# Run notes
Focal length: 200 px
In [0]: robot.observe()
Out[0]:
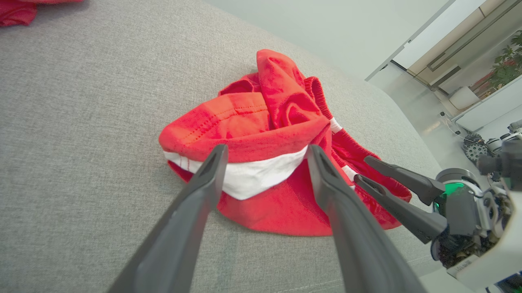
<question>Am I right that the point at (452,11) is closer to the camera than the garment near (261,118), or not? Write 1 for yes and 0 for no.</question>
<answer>0</answer>
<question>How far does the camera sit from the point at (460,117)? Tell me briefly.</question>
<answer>The depth is 96.0 in.</answer>
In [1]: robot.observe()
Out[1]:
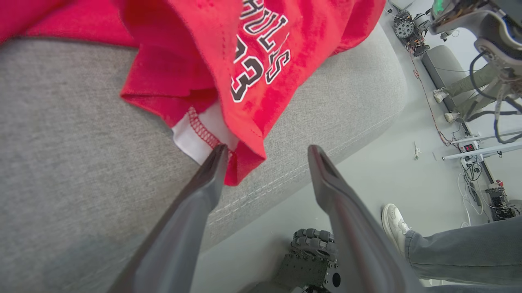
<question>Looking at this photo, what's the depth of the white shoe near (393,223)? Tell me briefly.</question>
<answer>About 28.4 in from the camera.</answer>
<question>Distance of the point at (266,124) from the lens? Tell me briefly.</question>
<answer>The camera is 4.9 in from the point at (266,124).</answer>
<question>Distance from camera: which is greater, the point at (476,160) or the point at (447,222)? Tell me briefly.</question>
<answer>The point at (476,160), by depth.</answer>
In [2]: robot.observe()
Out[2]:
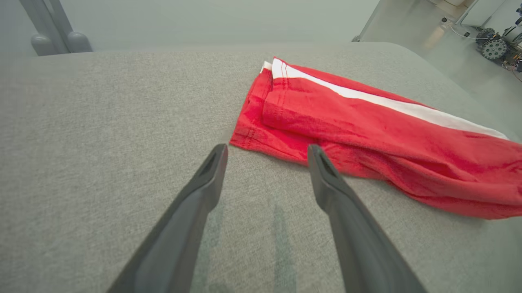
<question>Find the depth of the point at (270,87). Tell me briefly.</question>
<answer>8.4 in, roughly.</answer>
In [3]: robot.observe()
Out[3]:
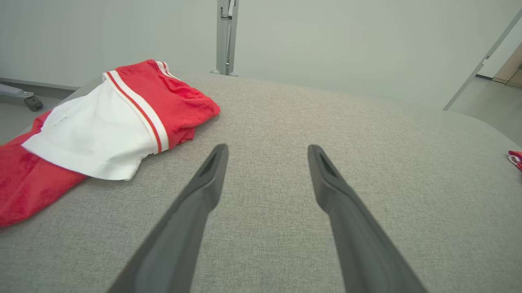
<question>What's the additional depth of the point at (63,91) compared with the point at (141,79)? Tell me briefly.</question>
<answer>It's 20.4 in deeper.</answer>
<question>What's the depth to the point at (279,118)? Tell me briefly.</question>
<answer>Around 12.8 in.</answer>
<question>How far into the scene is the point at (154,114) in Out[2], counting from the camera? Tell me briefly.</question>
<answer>Maybe 7.1 in.</answer>
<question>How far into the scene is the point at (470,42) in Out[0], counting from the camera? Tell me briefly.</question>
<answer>About 101.2 in.</answer>
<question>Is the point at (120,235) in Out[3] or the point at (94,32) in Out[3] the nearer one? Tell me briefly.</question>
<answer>The nearer one is the point at (120,235) in Out[3].</answer>
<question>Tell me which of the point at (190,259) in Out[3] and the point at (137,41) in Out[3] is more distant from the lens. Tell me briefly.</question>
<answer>Looks like the point at (137,41) in Out[3].</answer>
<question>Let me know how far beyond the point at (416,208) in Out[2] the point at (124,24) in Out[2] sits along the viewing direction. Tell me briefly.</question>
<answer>Roughly 10.4 in farther from the camera.</answer>
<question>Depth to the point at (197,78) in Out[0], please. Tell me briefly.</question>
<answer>8.3 in or so.</answer>
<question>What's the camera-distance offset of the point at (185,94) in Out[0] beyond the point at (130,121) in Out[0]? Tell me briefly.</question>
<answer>My estimate is 1.4 in.</answer>
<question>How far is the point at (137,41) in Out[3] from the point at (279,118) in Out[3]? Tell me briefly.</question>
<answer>They're about 24.6 in apart.</answer>
